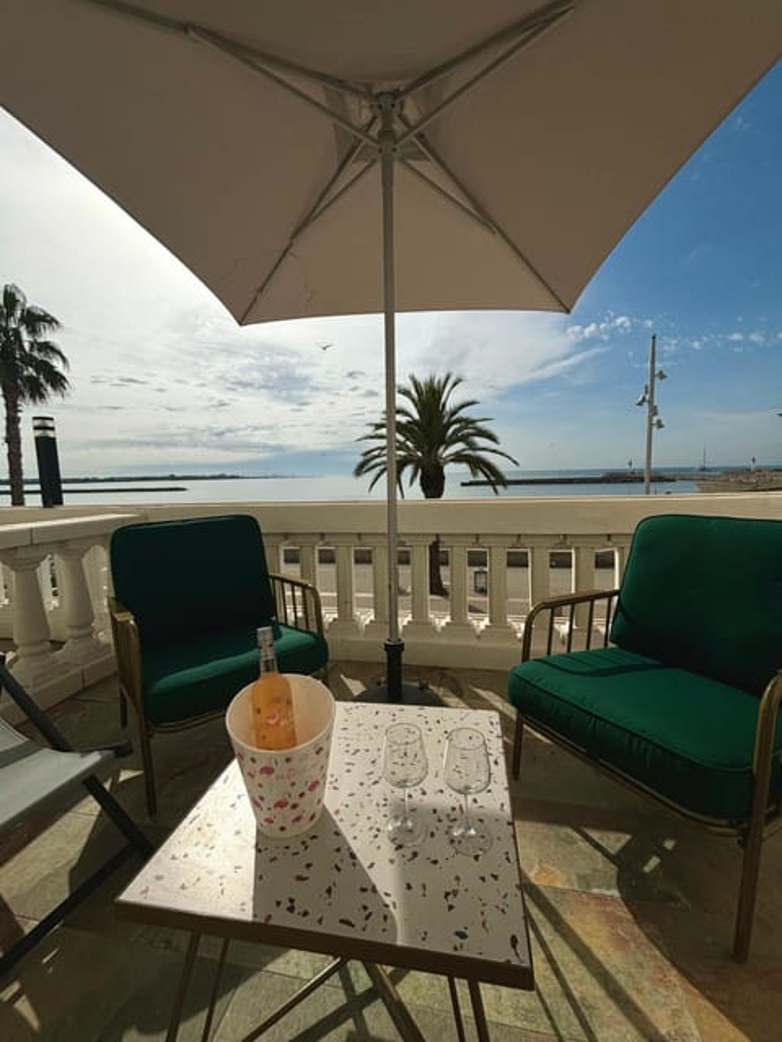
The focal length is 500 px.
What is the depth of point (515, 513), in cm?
202.3
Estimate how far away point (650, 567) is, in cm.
148.6
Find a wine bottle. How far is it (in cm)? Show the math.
Location: (271, 699)
Opposite edges: (264, 627), (277, 748)
Size in pixels = sqrt((277 - 264)^2 + (748 - 627)^2) = 122 px
Physical size ≈ 19.4 cm
Distance = focal length * physical size / size in pixels = 500 * 19.4 / 122 = 79.5 cm
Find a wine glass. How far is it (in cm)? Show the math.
Location: (468, 783)
Opposite edges: (465, 728), (471, 855)
Size in pixels = sqrt((471 - 465)^2 + (855 - 728)^2) = 127 px
Physical size ≈ 20.7 cm
Distance = focal length * physical size / size in pixels = 500 * 20.7 / 127 = 81.5 cm
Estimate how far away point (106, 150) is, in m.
1.32
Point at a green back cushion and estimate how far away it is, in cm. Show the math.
Location: (193, 575)
Opposite edges: (111, 572), (267, 578)
Size in pixels = sqrt((267 - 111)^2 + (578 - 572)^2) = 156 px
Physical size ≈ 54.9 cm
Distance = focal length * physical size / size in pixels = 500 * 54.9 / 156 = 176.0 cm
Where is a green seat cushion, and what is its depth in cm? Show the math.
Location: (219, 669)
Opposite edges: (144, 691), (323, 639)
Size in pixels = sqrt((323 - 144)^2 + (691 - 639)^2) = 186 px
Physical size ≈ 52.3 cm
Distance = focal length * physical size / size in pixels = 500 * 52.3 / 186 = 140.6 cm
